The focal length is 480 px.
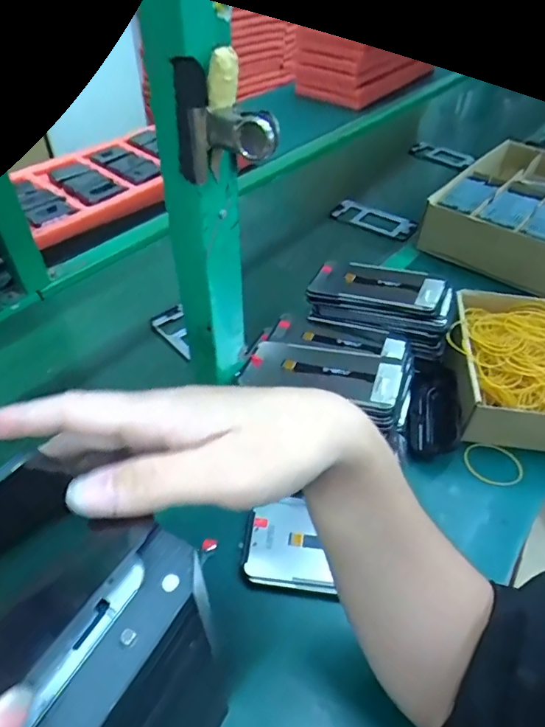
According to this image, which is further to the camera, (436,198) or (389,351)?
(436,198)

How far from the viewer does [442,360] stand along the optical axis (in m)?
0.574

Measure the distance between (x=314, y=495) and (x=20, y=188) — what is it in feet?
2.708

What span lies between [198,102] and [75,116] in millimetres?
1579

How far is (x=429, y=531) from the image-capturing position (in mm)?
293

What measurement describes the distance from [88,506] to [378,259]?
0.777 meters

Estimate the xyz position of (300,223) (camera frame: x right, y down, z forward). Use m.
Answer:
(0.062, -0.315, 1.073)

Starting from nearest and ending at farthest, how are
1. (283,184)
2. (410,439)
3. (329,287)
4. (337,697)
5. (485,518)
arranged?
(337,697) → (485,518) → (410,439) → (329,287) → (283,184)

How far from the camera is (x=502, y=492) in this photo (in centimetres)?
50.0

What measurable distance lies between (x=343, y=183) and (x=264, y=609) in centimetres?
78.9

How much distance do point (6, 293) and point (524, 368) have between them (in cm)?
69.4

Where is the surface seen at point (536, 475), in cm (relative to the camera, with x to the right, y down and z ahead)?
(28.7, 12.1, 51.9)

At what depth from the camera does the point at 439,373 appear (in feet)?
1.839

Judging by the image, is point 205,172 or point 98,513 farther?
point 205,172

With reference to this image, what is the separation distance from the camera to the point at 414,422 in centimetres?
54.8

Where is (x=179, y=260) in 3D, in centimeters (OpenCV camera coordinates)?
(-7.9, -8.7, 40.6)

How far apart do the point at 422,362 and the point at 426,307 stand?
6.9 cm

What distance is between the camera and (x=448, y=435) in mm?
515

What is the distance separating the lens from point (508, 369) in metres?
0.518

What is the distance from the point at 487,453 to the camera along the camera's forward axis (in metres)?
0.531

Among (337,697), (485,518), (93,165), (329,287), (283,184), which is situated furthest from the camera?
(283,184)

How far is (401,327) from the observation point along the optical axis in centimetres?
55.7
